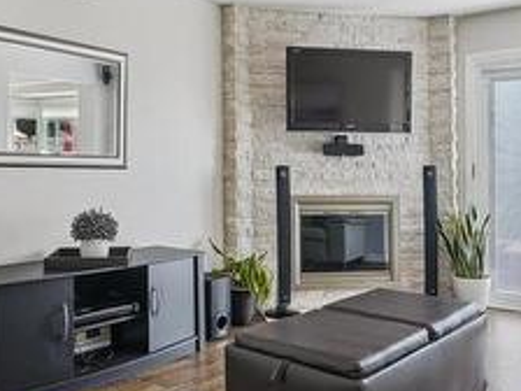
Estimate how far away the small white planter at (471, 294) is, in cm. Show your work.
Endpoints: (453, 289), (490, 289)
Actual span ≈ 28.0 cm
Span in pixels = 490 - 453 = 37 px
Focal length ≈ 570 px
Depth = focal length · actual span / span in pixels = 570 · 28.0 / 37 = 431.4 cm
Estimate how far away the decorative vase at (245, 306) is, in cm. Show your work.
Endpoints: (242, 287), (242, 326)
Actual span ≈ 27.0 cm
Span in pixels = 326 - 287 = 39 px
Depth = focal length · actual span / span in pixels = 570 · 27.0 / 39 = 394.6 cm
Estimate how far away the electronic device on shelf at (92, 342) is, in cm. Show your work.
Endpoints: (74, 340), (111, 340)
Actual span ≈ 20.5 cm
Span in pixels = 111 - 74 = 37 px
Depth = focal length · actual span / span in pixels = 570 · 20.5 / 37 = 315.8 cm
